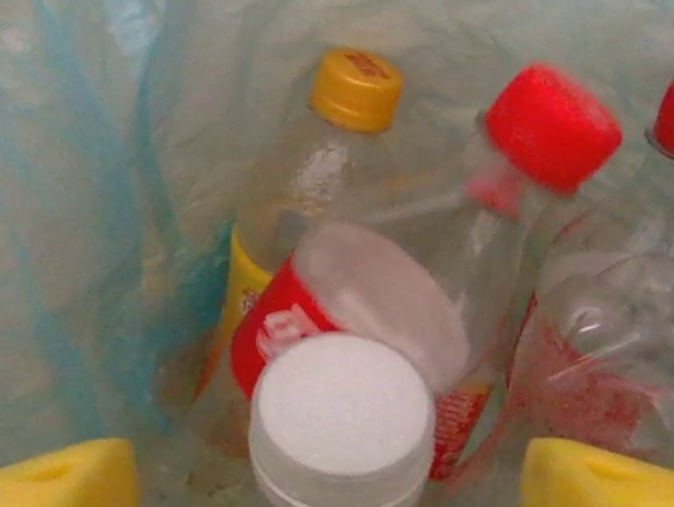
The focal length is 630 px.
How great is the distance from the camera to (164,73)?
0.171 meters

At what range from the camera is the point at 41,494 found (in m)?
0.073

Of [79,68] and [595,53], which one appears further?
[595,53]

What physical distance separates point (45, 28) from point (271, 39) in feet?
0.244

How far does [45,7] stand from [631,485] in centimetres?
14.1

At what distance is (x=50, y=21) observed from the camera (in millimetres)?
137

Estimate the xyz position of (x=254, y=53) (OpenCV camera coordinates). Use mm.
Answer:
(-26, -62, 195)

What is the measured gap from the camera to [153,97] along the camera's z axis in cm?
17.2

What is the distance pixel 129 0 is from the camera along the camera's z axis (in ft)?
0.493

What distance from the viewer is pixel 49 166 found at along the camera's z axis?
0.150m

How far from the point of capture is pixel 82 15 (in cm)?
14.3

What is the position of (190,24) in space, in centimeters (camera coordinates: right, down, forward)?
(-4.0, -6.2, 16.9)

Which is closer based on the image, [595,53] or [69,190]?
[69,190]

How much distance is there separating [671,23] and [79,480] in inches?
7.01

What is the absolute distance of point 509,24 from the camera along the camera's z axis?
0.194m

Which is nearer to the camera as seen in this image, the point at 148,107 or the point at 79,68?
the point at 79,68

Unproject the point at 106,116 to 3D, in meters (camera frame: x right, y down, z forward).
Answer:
(-0.059, -0.035, 0.160)

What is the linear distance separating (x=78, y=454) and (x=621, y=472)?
7.0 centimetres

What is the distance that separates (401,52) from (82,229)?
0.117 metres

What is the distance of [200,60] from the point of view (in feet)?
0.589

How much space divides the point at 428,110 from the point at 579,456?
0.548 ft
